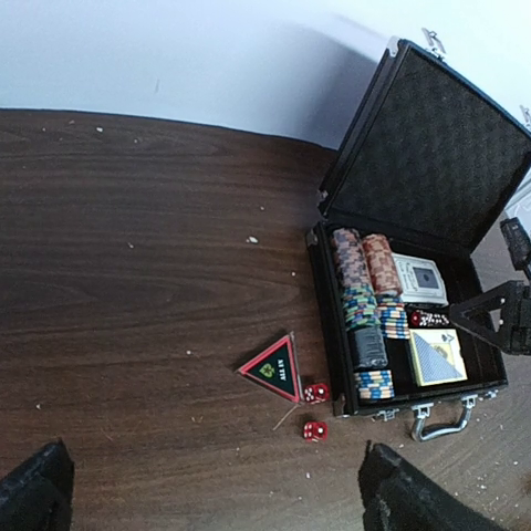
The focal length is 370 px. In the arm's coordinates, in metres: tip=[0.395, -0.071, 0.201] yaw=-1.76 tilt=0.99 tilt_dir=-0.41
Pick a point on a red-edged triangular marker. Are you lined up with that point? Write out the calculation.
Red-edged triangular marker: pixel (271, 370)
Spot straight below the gripper: (137, 471)
Error right in the image ≈ 0.111 m
Error up in the image ≈ 0.090 m
Image right, in the arm's axes = (cos(yaw), sin(yaw)) = (cos(-1.76), sin(-1.76)) = (-0.188, -0.982)
Image up, in the arm's axes = (-sin(yaw), cos(yaw)) = (0.982, -0.188)
Move = error right × image right + error up × image up = 0.111 × (-0.188, -0.982) + 0.090 × (0.982, -0.188) = (0.068, -0.126) m
New position = tip + move = (0.395, -0.071) + (0.068, -0.126) = (0.463, -0.197) m
Length of the move = √(0.068² + (-0.126)²) = 0.143 m
Lined up (within 0.02 m)? 0.143 ≥ 0.02, so no
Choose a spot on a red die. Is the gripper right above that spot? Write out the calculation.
Red die: pixel (315, 430)
Spot straight below the gripper: (137, 471)
Error right in the image ≈ 0.152 m
Error up in the image ≈ 0.035 m
Image right, in the arm's axes = (cos(yaw), sin(yaw)) = (cos(-1.76), sin(-1.76)) = (-0.188, -0.982)
Image up, in the arm's axes = (-sin(yaw), cos(yaw)) = (0.982, -0.188)
Move = error right × image right + error up × image up = 0.152 × (-0.188, -0.982) + 0.035 × (0.982, -0.188) = (0.006, -0.156) m
New position = tip + move = (0.395, -0.071) + (0.006, -0.156) = (0.401, -0.227) m
Length of the move = √(0.006² + (-0.156)²) = 0.156 m
Lined up (within 0.02 m)? 0.156 ≥ 0.02, so no
